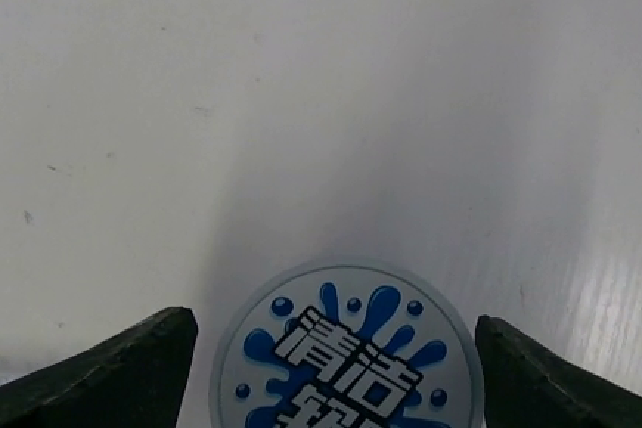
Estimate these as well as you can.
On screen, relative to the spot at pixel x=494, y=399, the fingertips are higher.
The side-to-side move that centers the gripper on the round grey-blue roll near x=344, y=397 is 4 millimeters right.
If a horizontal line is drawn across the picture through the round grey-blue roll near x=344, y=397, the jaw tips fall above it.
